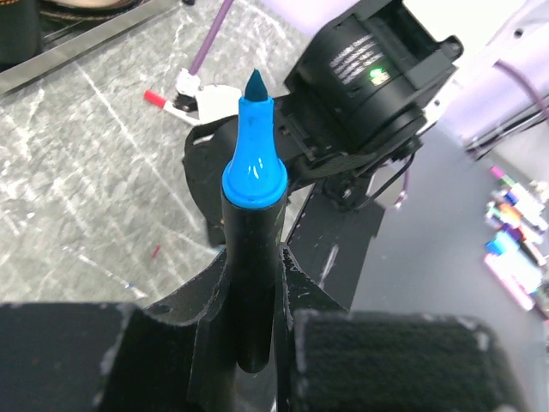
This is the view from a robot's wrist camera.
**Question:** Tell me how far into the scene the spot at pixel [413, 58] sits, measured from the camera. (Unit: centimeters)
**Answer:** 18.7 centimeters

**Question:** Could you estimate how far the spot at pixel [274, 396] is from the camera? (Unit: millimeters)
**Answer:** 363 millimeters

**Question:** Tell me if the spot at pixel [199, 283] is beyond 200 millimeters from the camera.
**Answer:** no

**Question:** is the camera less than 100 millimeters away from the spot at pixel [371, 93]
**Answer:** no

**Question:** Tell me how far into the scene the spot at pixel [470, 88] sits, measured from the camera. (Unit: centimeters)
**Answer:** 69.2 centimeters

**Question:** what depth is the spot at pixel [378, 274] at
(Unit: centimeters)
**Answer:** 49.7 centimeters

